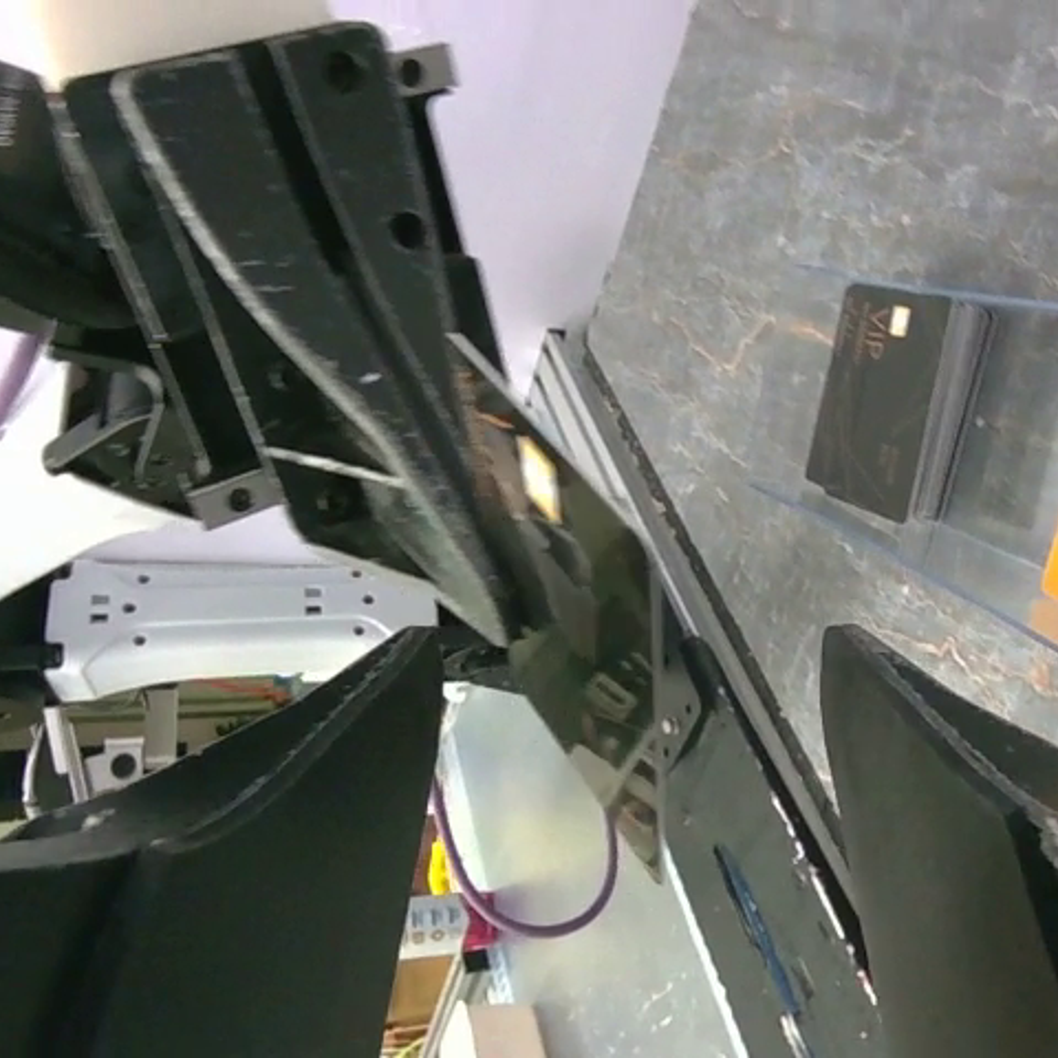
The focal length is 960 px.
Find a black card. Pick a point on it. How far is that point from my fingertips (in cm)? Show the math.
Where the fingertips would meet: at (631, 642), depth ~ 14.9 cm
Black card: at (893, 320), depth ~ 37.2 cm
Ahead = object depth - fingertip depth = 37.2 - 14.9 = 22.3 cm
Right of the fingertips ~ 10.1 cm
Down from the fingertips ~ -10.0 cm
Distance = sqrt(ahead**2 + right**2 + down**2) = sqrt(22.3**2 + 10.1**2 + (-10.0)**2) = 26.4 cm
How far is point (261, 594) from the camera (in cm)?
51.7
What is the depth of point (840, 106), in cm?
46.7
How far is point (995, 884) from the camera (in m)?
0.08
